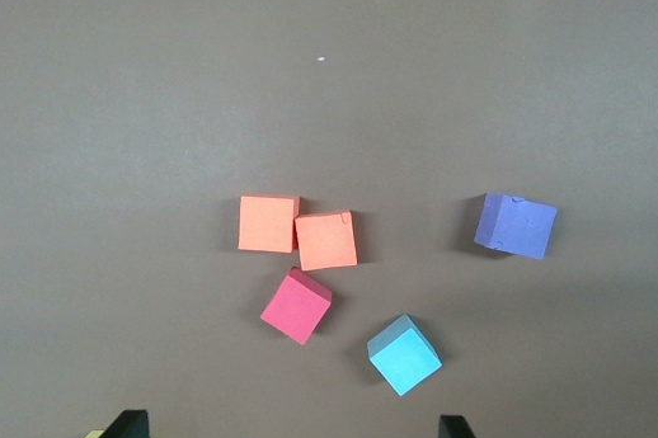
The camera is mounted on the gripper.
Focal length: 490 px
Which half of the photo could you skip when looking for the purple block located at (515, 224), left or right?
left

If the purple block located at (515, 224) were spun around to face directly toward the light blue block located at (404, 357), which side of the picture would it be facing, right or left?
left

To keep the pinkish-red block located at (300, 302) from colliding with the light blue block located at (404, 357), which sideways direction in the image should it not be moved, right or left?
right

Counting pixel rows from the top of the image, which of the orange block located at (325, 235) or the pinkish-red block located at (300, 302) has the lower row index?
the orange block

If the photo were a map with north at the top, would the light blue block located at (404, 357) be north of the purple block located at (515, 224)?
no

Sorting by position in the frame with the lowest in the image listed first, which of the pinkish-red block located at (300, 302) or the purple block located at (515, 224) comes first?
the pinkish-red block

